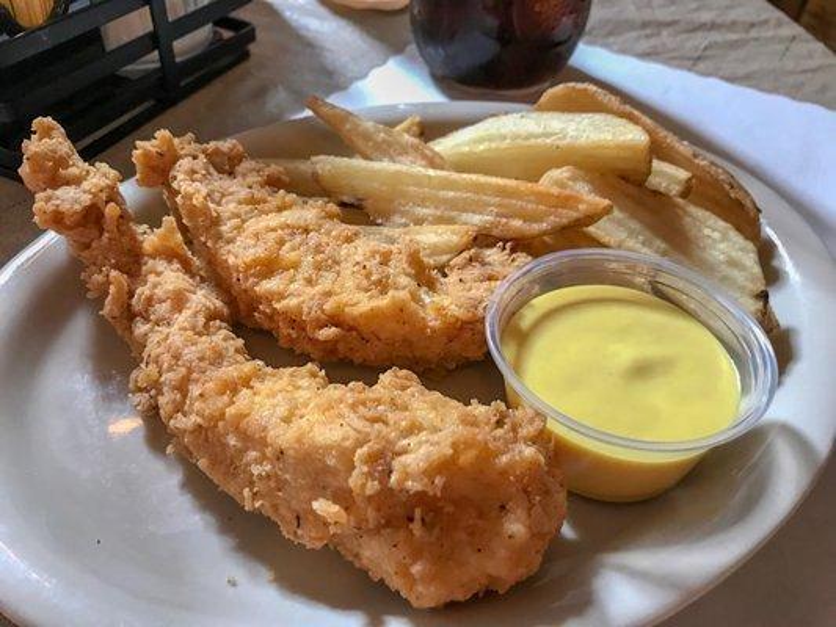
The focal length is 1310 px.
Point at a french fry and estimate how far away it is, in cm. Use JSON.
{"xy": [454, 198], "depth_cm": 34.7}
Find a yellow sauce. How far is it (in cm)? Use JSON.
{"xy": [621, 383], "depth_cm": 29.9}
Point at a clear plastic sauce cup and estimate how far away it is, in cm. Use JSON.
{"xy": [614, 450], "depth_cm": 28.6}
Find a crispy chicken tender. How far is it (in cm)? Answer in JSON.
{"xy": [303, 425], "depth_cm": 27.4}
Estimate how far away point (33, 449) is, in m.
0.30
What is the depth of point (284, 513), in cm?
27.4
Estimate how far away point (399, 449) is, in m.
0.27
